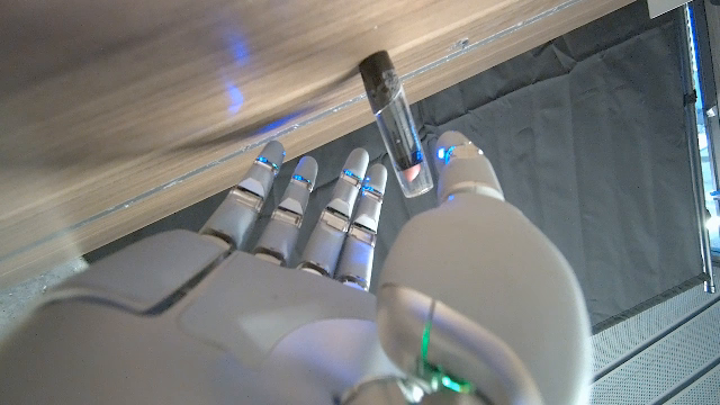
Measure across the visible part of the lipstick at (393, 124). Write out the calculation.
Real size ≈ 1.9 cm
Opposite edges: (380, 129), (412, 119)
Size in the image = sqrt((412 - 380)^2 + (129 - 119)^2) = 34 px
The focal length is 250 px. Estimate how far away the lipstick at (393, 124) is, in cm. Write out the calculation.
Distance from the camera = focal length * real size / size in the image = 250 * 1.9 / 34 = 14.0 cm
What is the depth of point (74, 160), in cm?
10.0
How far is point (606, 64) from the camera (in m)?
0.633
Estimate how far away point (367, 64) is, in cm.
13.7
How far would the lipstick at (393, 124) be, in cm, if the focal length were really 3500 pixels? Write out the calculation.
Distance from the camera = focal length * real size / size in the image = 3500 * 1.9 / 34 = 195.6 cm
